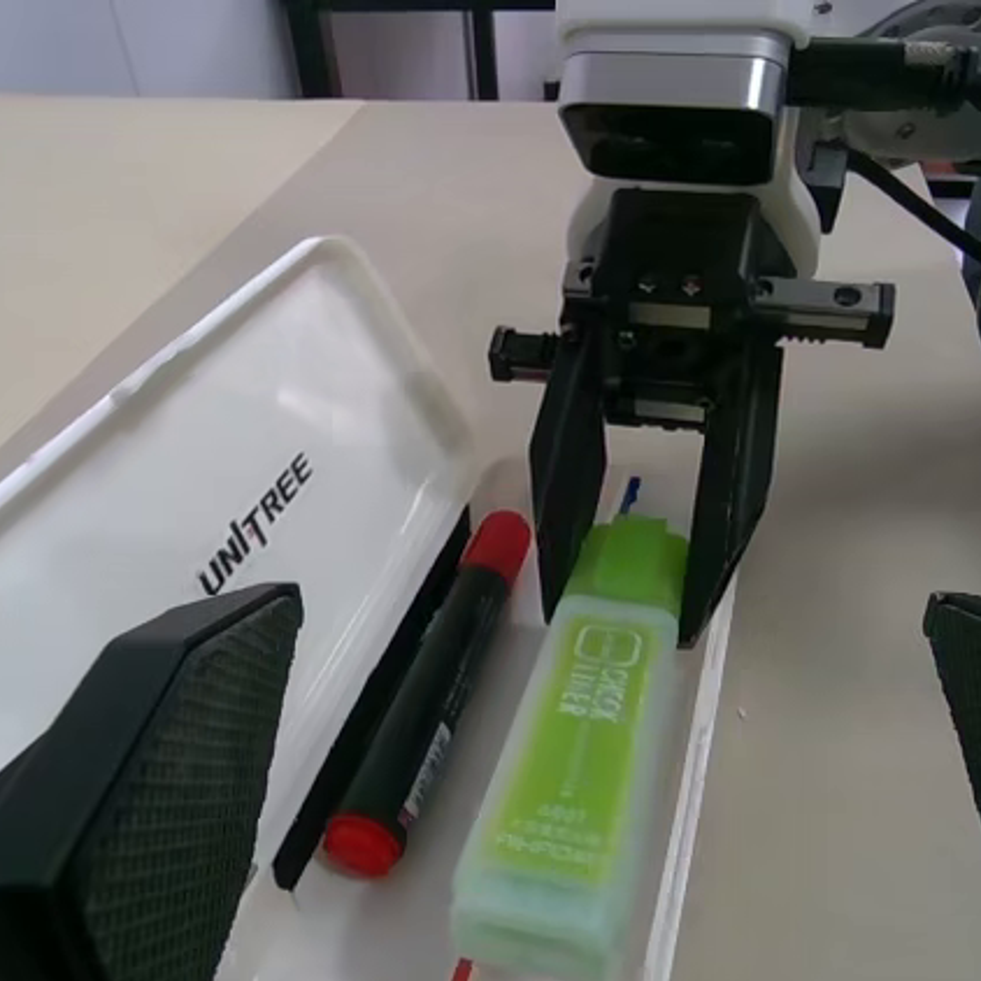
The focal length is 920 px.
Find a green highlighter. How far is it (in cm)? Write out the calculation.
Pixel: (577, 749)
Endpoints: (514, 724), (655, 763)
Span in pixels = √((655 - 514)² + (763 - 724)²) = 146 px
True span ≈ 2.9 cm
Depth = focal length × true span / span in pixels = 920 × 2.9 / 146 = 18.3 cm
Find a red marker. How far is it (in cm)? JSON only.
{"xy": [419, 696], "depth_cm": 24.0}
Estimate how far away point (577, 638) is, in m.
0.20
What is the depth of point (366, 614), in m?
0.25
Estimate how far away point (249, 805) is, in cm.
8.6
